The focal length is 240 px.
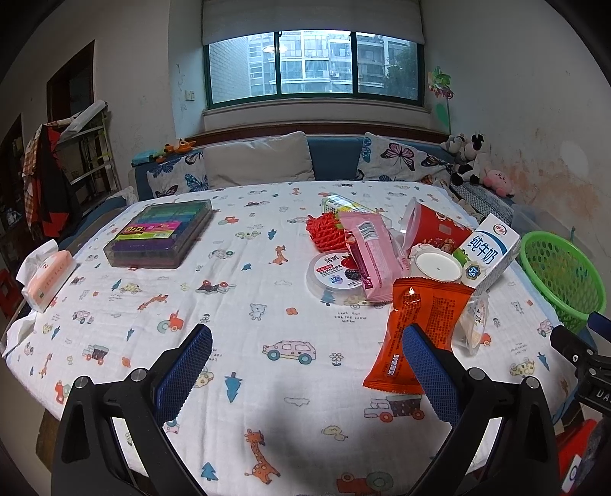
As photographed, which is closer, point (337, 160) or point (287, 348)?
point (287, 348)

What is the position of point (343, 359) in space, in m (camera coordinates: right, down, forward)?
(0.038, 0.100, 0.218)

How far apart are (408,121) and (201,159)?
1748mm

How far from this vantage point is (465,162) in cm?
115.1

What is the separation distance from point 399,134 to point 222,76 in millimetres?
1663

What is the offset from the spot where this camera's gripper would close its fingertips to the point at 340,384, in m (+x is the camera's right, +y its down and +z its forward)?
(0.033, 0.081, 0.066)

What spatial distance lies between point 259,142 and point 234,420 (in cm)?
127.9

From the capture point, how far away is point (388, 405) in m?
0.17

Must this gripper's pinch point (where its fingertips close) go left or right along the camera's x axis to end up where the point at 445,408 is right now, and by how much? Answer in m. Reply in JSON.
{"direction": "right", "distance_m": 0.050}

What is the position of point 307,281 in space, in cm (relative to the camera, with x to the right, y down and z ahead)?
(0.3, 2.9, 30.7)

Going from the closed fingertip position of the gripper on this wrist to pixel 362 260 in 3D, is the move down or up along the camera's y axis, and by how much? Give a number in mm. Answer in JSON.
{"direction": "up", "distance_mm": 34}

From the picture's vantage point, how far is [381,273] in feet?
0.85

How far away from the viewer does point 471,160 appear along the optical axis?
3.581ft

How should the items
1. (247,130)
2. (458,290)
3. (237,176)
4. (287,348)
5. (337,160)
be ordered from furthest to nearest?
(247,130) > (337,160) > (237,176) > (287,348) > (458,290)

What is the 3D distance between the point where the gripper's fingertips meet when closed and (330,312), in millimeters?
146

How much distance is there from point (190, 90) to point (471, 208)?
2.15 meters

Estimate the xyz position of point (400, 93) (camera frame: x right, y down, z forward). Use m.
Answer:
(0.896, -1.573, 1.677)

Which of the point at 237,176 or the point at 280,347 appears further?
the point at 237,176

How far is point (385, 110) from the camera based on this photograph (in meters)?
1.67

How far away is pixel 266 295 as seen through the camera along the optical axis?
0.30m

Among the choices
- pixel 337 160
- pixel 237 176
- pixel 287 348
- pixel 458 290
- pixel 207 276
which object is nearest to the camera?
pixel 458 290

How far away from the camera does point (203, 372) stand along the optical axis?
20.5cm

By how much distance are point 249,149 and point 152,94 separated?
3.160ft

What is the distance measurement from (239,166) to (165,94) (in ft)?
2.88

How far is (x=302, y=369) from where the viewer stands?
21.2cm

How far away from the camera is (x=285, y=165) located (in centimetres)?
117.7

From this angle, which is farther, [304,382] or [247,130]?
[247,130]
